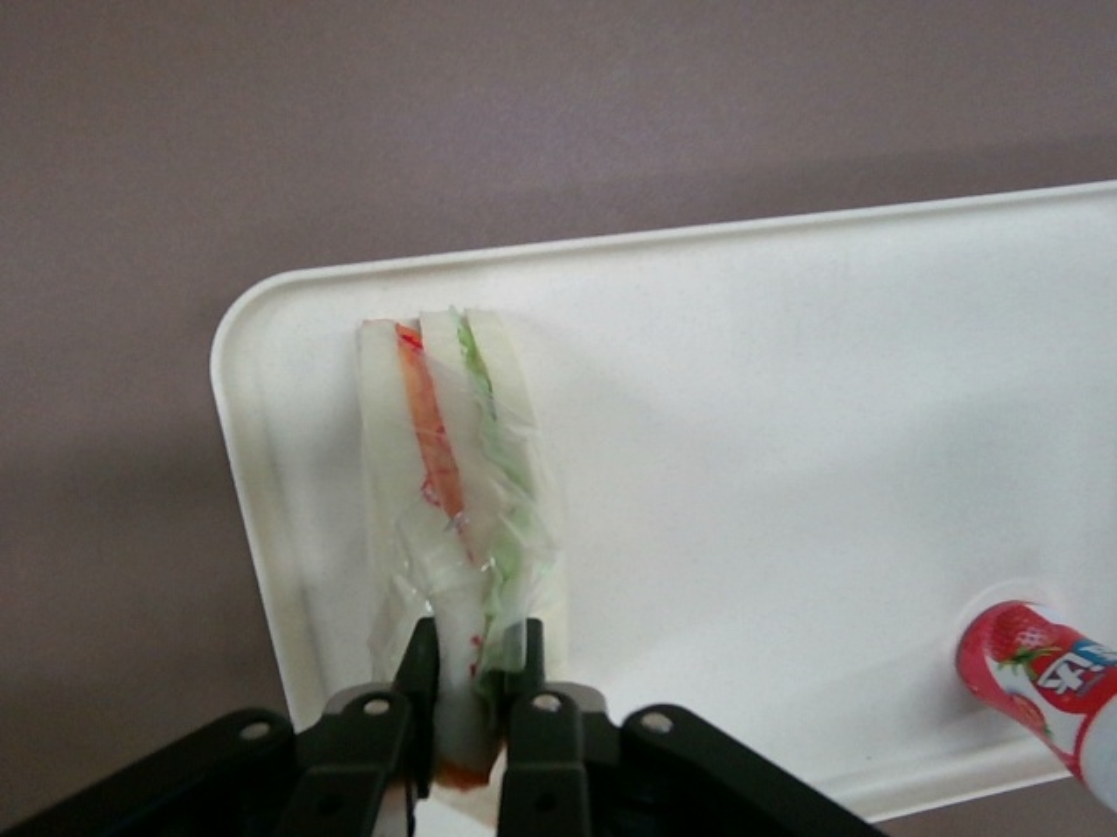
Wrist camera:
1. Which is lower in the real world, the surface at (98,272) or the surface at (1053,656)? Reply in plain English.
The surface at (98,272) is lower.
